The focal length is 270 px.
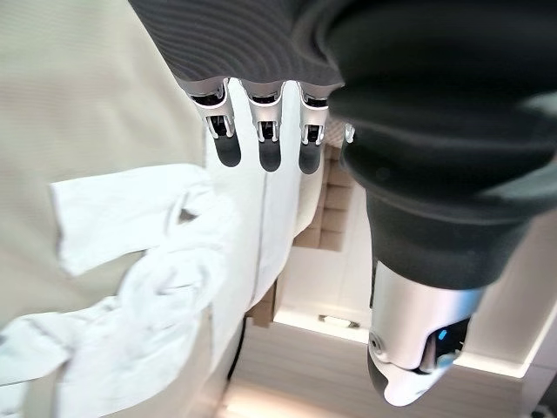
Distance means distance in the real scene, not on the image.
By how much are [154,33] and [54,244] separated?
1.020ft

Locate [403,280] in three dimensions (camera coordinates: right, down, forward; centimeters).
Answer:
(2.9, 1.4, 6.8)

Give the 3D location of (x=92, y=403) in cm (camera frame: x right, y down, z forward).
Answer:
(-26.6, 24.3, 36.6)

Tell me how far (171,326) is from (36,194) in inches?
12.86

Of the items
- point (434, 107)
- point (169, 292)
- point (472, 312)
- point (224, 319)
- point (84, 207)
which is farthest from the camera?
point (224, 319)

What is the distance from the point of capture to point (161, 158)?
416 mm

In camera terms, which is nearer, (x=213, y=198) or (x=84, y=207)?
(x=84, y=207)

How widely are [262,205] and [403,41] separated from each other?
3.065 feet

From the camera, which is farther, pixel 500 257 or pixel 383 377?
pixel 383 377

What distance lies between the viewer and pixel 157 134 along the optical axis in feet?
1.31

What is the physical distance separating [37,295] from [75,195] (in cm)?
11.1

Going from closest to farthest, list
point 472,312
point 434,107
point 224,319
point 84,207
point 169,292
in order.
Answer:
point 434,107, point 472,312, point 84,207, point 169,292, point 224,319

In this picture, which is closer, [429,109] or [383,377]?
[429,109]

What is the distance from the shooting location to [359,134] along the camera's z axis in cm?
6.3

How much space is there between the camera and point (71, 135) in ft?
0.93

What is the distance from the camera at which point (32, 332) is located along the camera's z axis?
0.910ft

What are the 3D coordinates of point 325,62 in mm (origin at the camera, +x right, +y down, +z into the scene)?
(9, -39, 66)

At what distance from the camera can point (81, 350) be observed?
0.33 metres

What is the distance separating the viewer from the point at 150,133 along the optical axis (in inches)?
15.12

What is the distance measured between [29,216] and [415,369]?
0.34 meters

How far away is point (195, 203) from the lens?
52.1 centimetres

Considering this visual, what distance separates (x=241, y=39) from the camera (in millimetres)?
68

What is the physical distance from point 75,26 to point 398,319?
1.233 ft
